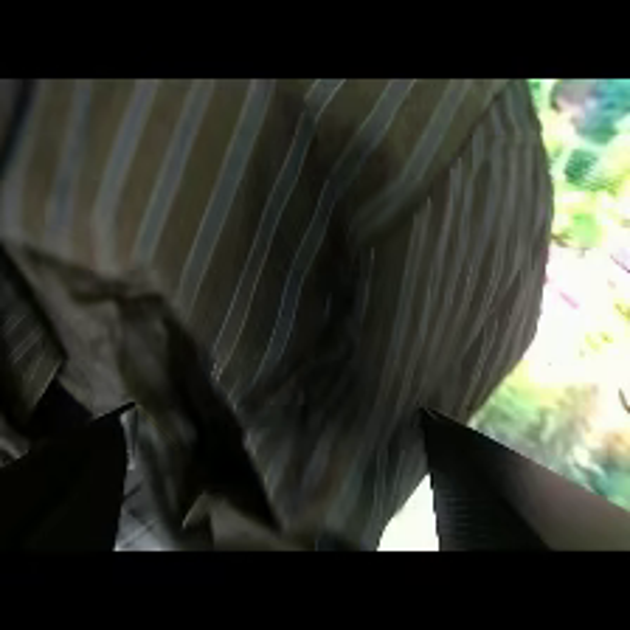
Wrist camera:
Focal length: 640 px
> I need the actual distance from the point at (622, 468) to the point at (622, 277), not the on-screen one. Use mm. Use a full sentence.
Going straight from the point at (622, 468) to the point at (622, 277) covers 60 millimetres.
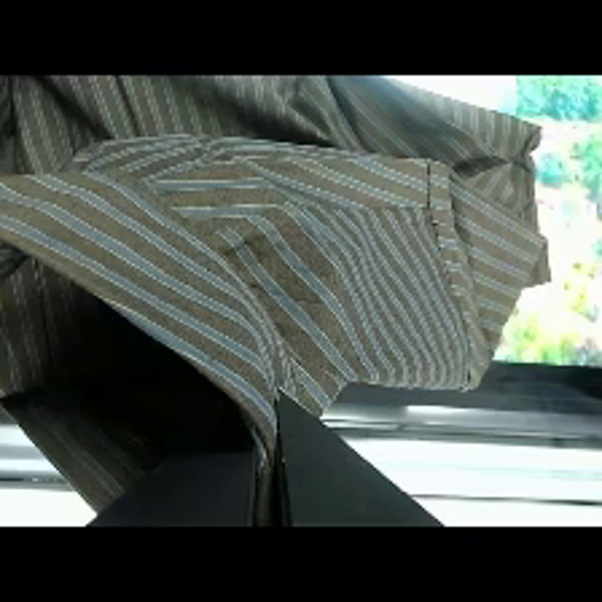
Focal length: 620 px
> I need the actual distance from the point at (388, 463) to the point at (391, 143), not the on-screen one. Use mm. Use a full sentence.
Going straight from the point at (388, 463) to the point at (391, 143) covers 224 millimetres.
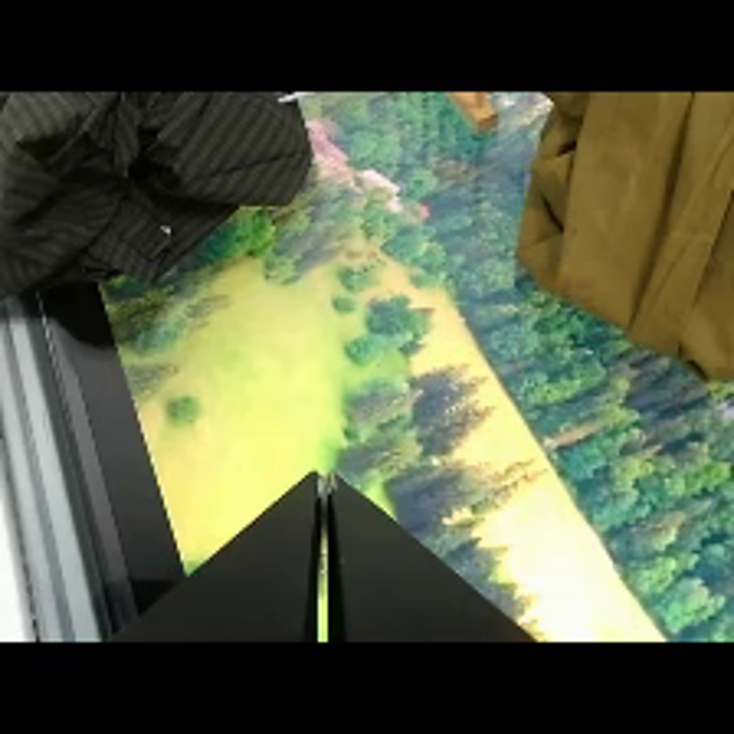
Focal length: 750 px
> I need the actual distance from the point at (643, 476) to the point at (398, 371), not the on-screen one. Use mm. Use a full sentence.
Going straight from the point at (643, 476) to the point at (398, 371) covers 178 millimetres.
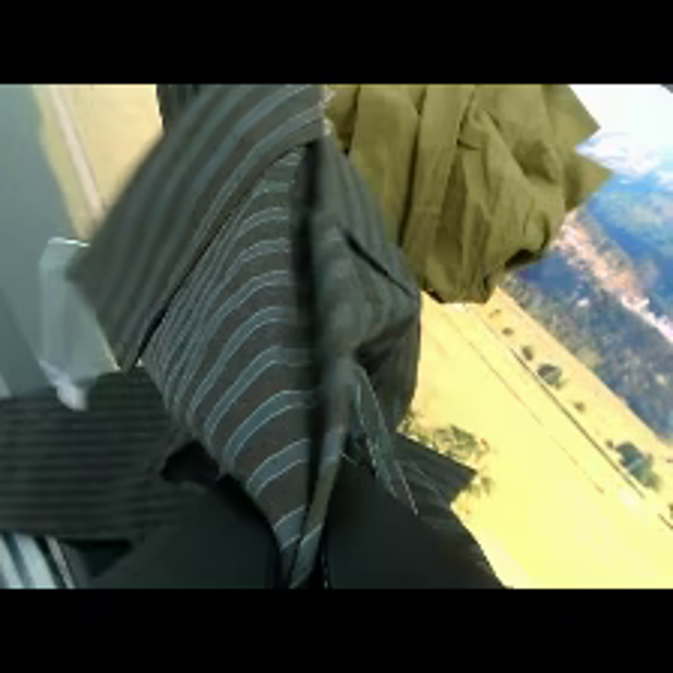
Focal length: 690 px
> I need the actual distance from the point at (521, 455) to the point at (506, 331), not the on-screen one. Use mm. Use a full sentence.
Going straight from the point at (521, 455) to the point at (506, 331) covers 139 millimetres.
